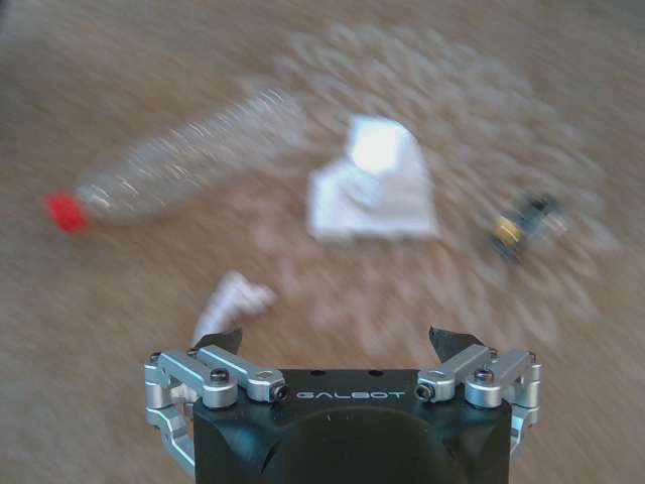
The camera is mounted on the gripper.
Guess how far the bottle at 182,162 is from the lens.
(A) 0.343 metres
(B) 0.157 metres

A

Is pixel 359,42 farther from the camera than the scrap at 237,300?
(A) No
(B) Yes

B

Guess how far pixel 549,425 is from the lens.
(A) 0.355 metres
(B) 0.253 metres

A

